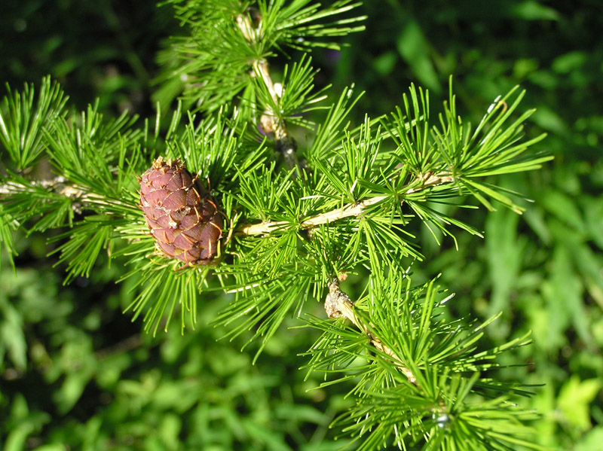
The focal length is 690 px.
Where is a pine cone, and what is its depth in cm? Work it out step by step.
Location: (180, 213)
Edge pixels: (153, 162), (206, 263)
Apparent size = √((206 - 153)² + (263 - 162)²) = 114 px
Physical size ≈ 3.0 cm
Depth = focal length · physical size / apparent size = 690 · 3.0 / 114 = 18.2 cm
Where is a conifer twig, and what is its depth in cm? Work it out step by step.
Location: (345, 209)
Edge pixels: (237, 232), (452, 178)
Apparent size = √((452 - 237)² + (232 - 178)²) = 222 px
Physical size ≈ 5.8 cm
Depth = focal length · physical size / apparent size = 690 · 5.8 / 222 = 18.0 cm
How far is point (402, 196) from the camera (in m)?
0.171
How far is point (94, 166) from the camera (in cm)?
20.7
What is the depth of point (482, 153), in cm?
16.5
